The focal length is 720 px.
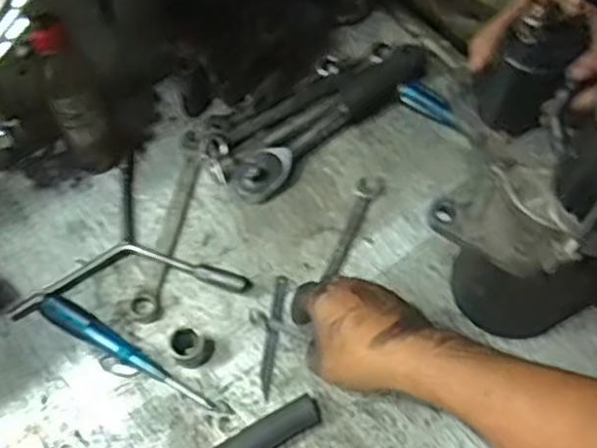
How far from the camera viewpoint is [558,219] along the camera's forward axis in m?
0.507

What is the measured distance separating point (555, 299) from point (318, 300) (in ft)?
0.636

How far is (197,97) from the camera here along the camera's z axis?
78.3 cm

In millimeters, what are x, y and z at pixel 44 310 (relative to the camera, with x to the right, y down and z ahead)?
(-243, 83, 666)

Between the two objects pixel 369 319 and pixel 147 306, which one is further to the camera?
pixel 147 306

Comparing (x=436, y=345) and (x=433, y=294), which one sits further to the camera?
(x=433, y=294)

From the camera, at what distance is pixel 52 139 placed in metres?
0.769

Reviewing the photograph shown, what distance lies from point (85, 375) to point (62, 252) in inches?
5.33

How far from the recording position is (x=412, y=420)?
0.645 meters

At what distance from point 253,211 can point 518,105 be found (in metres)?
0.292

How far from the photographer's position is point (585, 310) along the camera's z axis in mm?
701

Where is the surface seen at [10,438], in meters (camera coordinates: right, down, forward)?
(-0.263, 0.196, 0.622)

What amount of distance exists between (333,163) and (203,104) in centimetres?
15.3

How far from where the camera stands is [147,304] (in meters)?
0.685

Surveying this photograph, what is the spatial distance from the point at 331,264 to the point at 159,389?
0.683 feet

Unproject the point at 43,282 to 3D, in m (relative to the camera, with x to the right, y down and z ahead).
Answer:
(-0.255, 0.059, 0.698)

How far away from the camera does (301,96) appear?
819 mm

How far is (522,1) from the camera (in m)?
0.508

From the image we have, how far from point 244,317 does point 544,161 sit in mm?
304

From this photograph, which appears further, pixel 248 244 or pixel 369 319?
pixel 248 244

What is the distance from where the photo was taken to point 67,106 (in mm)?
667
